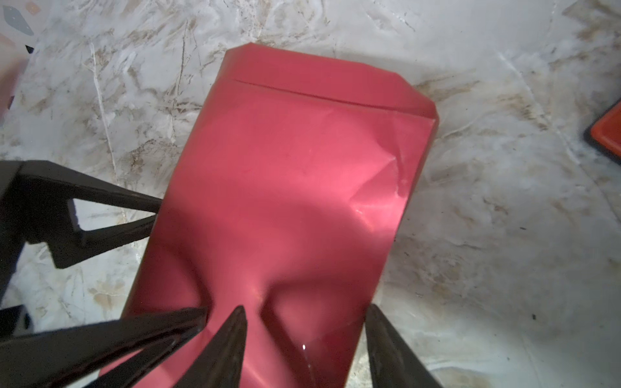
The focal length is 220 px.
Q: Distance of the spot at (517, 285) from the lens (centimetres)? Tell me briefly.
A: The spot at (517, 285) has a depth from the camera of 13.7 cm.
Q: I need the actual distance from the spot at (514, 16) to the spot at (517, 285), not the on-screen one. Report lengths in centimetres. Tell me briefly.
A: Taking depth into account, the spot at (514, 16) and the spot at (517, 285) are 17.8 cm apart.
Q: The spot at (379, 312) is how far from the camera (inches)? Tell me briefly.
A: Along the camera's viewing axis, the spot at (379, 312) is 3.4 in out.
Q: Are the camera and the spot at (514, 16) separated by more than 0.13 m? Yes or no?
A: yes
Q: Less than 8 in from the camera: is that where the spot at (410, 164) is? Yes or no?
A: yes
